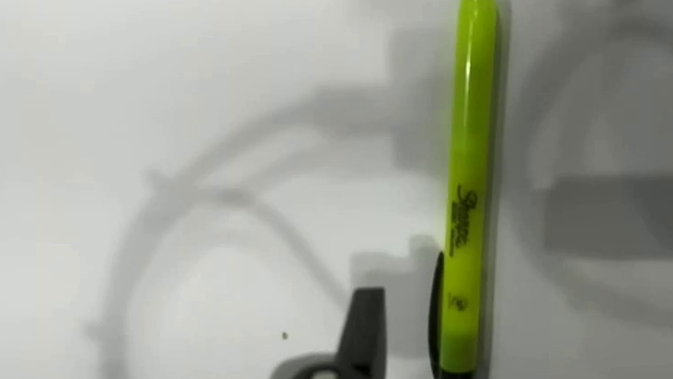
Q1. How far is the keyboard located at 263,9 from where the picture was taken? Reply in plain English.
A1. This photo doesn't show any keyboard.

Q2. What's the depth to the surface at 289,268? Reply in plain English.
A2. Looks like 22.7 centimeters.

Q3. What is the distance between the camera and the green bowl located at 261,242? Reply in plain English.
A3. I can't answer that: there isn't a green bowl in the photo.

Q4. What depth would a depth sensor at the camera report for the surface at 608,277? Reply in plain English.
A4. I'd estimate 21.0 centimeters.

